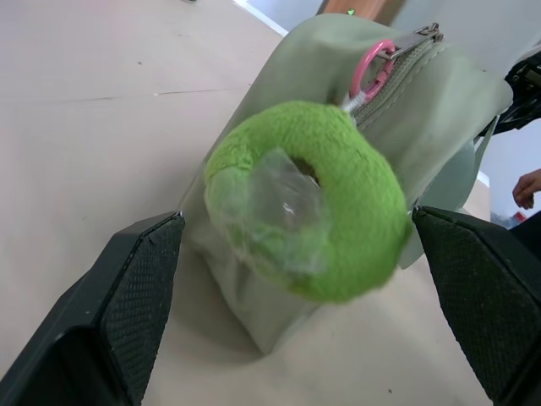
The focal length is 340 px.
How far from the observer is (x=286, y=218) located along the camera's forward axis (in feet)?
0.32

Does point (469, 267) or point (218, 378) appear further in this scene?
point (218, 378)

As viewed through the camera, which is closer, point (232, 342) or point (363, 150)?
point (363, 150)

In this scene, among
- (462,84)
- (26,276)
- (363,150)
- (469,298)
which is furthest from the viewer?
(26,276)

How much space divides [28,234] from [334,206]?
160 mm

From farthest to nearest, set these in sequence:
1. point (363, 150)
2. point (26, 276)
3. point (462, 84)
point (26, 276), point (462, 84), point (363, 150)

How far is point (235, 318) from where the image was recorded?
187 millimetres

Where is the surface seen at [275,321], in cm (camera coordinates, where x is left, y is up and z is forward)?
(0.0, -5.7, 15.8)

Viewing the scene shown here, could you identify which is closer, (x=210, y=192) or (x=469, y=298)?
(x=469, y=298)

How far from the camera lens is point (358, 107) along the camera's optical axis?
12.3 centimetres

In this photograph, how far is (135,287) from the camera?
0.07 meters

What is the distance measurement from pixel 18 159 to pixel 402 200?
21.7cm

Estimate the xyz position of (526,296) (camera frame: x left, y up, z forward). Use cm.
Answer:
(-4.5, -1.7, 6.0)

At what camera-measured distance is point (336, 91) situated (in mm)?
128

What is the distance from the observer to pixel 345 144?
3.80 inches

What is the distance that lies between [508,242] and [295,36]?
0.11 meters

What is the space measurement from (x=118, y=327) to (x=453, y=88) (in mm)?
127

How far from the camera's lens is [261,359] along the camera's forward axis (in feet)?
0.58

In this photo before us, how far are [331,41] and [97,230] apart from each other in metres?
0.15

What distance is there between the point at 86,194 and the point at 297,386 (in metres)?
0.17

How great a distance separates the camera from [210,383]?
0.16m

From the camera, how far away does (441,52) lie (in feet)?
0.40

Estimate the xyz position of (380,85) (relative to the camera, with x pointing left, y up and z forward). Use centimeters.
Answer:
(-3.9, 4.3, 12.2)
